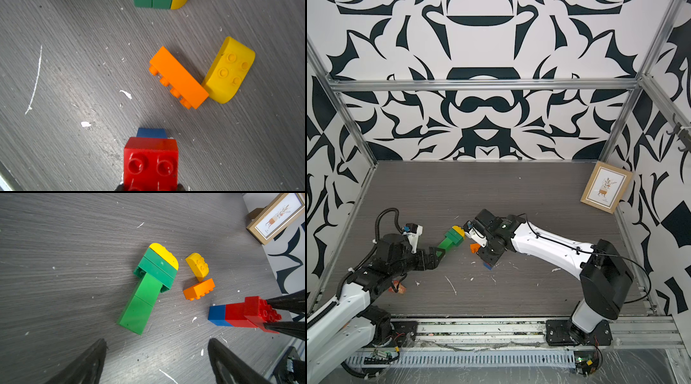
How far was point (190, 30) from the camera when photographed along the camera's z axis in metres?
0.175

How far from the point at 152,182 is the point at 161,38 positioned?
0.141 metres

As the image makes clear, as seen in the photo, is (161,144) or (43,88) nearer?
(161,144)

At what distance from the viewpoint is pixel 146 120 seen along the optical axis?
0.593ft

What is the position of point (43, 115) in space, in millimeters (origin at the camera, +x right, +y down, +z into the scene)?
(-130, 23, 181)

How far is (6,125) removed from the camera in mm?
182

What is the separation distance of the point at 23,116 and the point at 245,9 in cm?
27.9

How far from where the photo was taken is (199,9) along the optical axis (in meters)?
0.173

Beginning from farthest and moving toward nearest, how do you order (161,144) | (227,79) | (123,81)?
(123,81), (227,79), (161,144)

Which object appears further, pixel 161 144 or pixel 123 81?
pixel 123 81

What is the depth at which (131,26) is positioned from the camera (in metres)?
0.174

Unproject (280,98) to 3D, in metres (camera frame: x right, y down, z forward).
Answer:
(0.149, 0.004, 0.179)

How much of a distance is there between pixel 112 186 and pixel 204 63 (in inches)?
6.99

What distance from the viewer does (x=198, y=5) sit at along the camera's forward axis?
173 millimetres

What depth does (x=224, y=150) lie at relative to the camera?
183 millimetres

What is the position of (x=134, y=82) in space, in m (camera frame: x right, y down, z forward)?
(-0.021, -0.013, 0.178)

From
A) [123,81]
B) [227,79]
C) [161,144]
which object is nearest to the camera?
[161,144]

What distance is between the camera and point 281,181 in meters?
0.185

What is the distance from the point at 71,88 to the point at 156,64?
10.5 centimetres

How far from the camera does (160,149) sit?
79mm

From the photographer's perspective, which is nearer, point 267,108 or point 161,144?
point 161,144

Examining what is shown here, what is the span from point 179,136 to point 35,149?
17.5 centimetres
